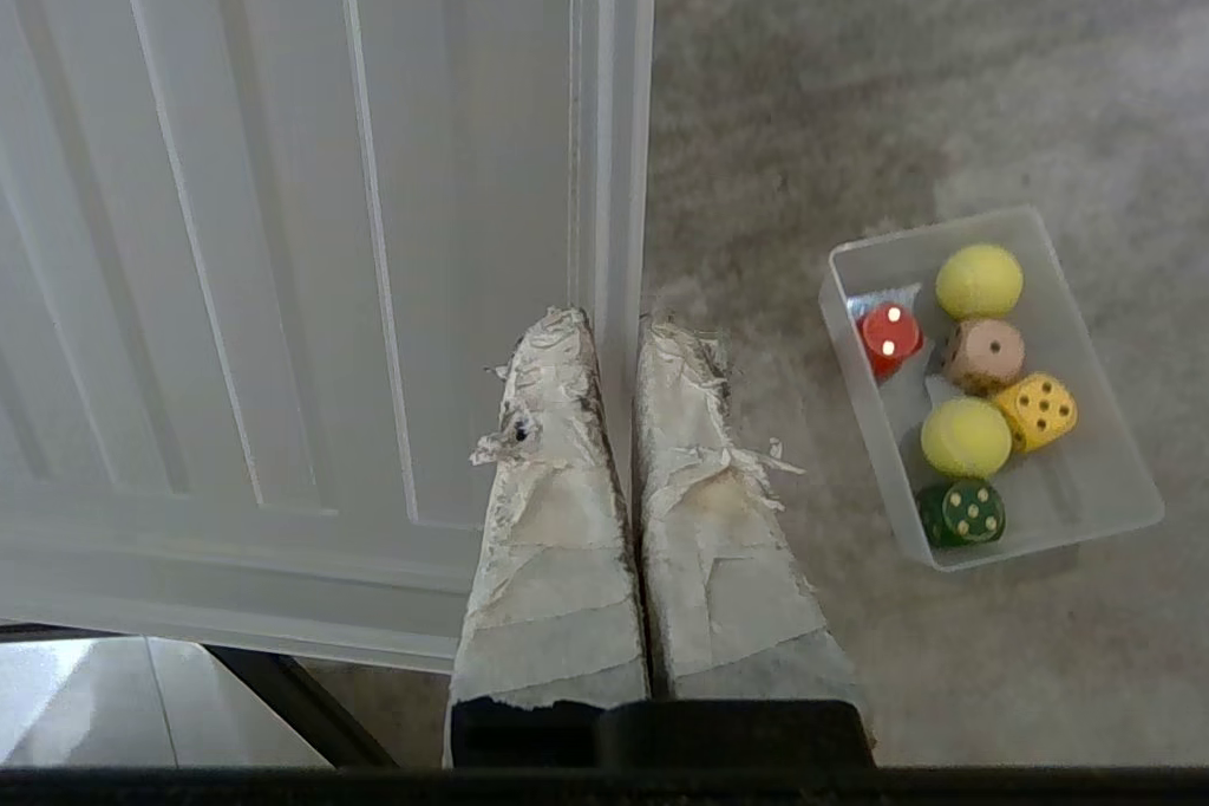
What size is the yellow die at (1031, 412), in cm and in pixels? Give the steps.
Actual span ≈ 5.3 cm
Edge pixels: (1008, 424), (1070, 393)
Span in pixels = √((1070 − 1008)² + (424 − 393)²) = 69 px
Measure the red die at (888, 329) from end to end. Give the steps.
Actual span ≈ 5.0 cm
Edge pixels: (879, 305), (901, 362)
Span in pixels = √((901 − 879)² + (362 − 305)²) = 61 px
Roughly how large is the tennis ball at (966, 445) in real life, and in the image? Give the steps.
Actual span ≈ 6.3 cm
Edge pixels: (966, 397), (966, 476)
Span in pixels = 476 − 397 = 79 px
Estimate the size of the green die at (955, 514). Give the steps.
Actual span ≈ 6.0 cm
Edge pixels: (922, 522), (1002, 505)
Span in pixels = √((1002 − 922)² + (522 − 505)²) = 82 px
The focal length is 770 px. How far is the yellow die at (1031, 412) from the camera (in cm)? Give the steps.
Distance = focal length × actual span ÷ span in pixels = 770 × 5.3 ÷ 69 = 59.1 cm
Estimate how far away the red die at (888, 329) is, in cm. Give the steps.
Distance = focal length × actual span ÷ span in pixels = 770 × 5.0 ÷ 61 = 63.1 cm
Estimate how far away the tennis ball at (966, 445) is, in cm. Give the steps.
Distance = focal length × actual span ÷ span in pixels = 770 × 6.3 ÷ 79 = 61.4 cm
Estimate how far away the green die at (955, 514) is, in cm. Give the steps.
Distance = focal length × actual span ÷ span in pixels = 770 × 6.0 ÷ 82 = 56.3 cm
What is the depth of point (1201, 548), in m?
0.62
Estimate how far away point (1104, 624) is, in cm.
60.8
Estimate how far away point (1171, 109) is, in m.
0.71
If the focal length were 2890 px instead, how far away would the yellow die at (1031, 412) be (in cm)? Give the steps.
Distance = focal length × actual span ÷ span in pixels = 2890 × 5.3 ÷ 69 = 222.0 cm
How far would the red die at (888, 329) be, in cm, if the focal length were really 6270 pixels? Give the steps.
Distance = focal length × actual span ÷ span in pixels = 6270 × 5.0 ÷ 61 = 513.9 cm
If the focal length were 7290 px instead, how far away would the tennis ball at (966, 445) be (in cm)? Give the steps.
Distance = focal length × actual span ÷ span in pixels = 7290 × 6.3 ÷ 79 = 581.4 cm
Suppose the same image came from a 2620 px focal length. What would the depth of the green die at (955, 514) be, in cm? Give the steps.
Distance = focal length × actual span ÷ span in pixels = 2620 × 6.0 ÷ 82 = 191.7 cm
